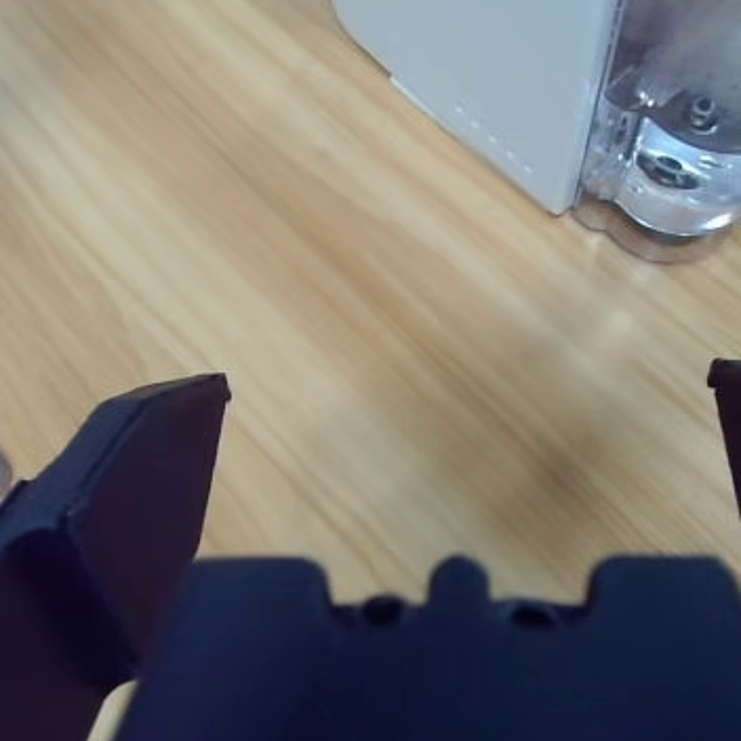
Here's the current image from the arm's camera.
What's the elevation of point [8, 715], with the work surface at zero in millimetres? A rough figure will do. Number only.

201

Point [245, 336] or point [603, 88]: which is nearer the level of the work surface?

point [245, 336]

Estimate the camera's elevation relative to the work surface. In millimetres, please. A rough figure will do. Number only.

272

